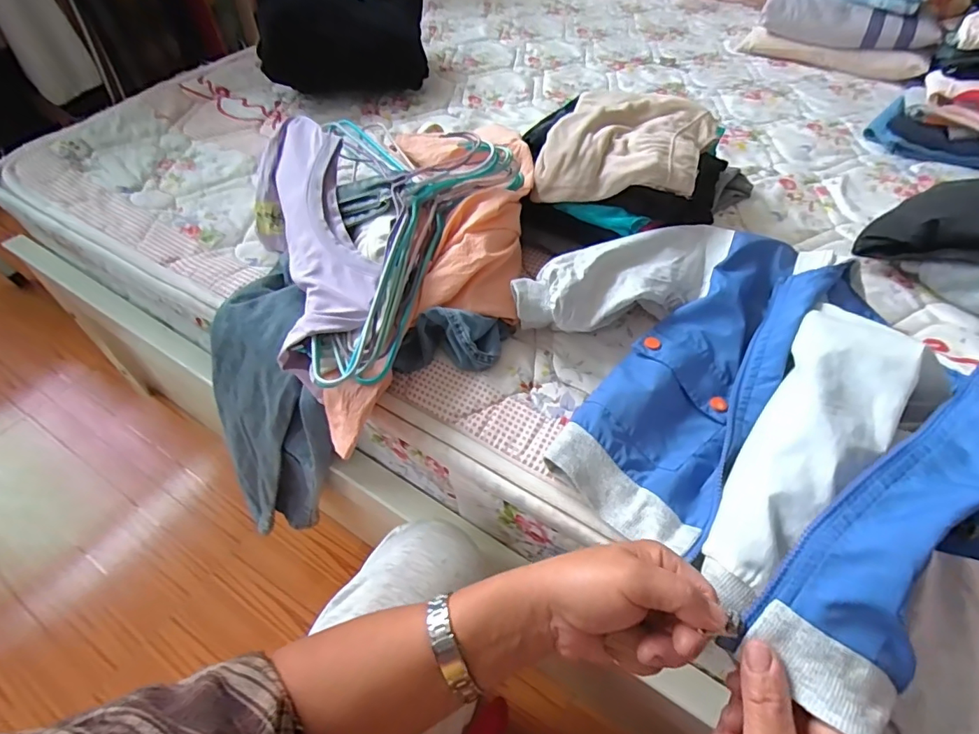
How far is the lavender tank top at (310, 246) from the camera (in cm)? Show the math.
Edge pixels: (299, 116), (307, 378)
Physical span ≈ 27.6 cm
Span in pixels = √((307 - 299)² + (378 - 116)²) = 262 px
Focal length ≈ 500 px
Depth = focal length × physical span / span in pixels = 500 × 27.6 / 262 = 52.7 cm
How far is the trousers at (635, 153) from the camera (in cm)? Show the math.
Edge pixels: (542, 144), (717, 139)
Physical span ≈ 21.2 cm
Span in pixels = √((717 - 542)² + (144 - 139)²) = 175 px
Depth = focal length × physical span / span in pixels = 500 × 21.2 / 175 = 60.6 cm
